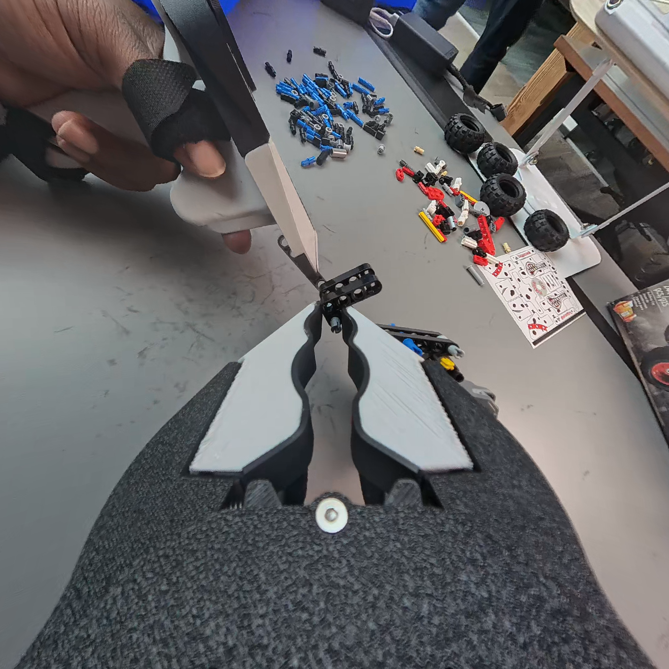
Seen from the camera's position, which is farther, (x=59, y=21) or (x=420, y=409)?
(x=59, y=21)

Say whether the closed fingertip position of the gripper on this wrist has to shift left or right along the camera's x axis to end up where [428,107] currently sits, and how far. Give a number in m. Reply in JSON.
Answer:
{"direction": "right", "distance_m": 0.139}

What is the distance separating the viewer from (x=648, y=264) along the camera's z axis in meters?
1.236

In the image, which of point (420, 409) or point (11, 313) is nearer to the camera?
point (420, 409)

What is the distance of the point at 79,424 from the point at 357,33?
0.590 m

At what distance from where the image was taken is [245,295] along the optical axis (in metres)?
0.197

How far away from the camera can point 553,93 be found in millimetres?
1808

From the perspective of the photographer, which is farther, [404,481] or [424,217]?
[424,217]

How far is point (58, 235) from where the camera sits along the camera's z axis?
0.551ft

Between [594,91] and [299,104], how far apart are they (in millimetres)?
1632

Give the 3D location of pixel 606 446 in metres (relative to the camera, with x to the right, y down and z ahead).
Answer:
(0.264, 0.109, 0.273)

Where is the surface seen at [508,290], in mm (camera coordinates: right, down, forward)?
(194, -49, 313)

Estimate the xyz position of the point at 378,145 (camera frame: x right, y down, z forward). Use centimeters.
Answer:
(5.1, -22.2, 32.8)

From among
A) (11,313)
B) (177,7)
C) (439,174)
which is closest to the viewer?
(177,7)

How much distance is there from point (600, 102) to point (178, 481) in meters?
1.975

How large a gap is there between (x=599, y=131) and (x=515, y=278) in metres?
1.549

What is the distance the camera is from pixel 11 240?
0.158m

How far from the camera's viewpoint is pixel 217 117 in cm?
12.2

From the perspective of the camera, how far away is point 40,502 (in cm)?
12.4

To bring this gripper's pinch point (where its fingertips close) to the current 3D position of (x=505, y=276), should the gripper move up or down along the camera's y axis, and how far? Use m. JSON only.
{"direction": "up", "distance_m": 0.052}

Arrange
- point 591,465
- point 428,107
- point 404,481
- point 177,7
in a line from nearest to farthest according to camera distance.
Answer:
1. point 404,481
2. point 177,7
3. point 591,465
4. point 428,107

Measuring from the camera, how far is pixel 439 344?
160mm

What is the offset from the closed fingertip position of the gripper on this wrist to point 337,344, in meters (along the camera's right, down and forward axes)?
(0.002, 0.022, 0.056)

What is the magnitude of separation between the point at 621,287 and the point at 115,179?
60.9cm

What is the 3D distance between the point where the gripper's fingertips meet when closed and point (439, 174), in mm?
302

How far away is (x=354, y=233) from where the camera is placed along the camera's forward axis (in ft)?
0.850

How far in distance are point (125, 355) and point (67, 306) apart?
0.136 feet
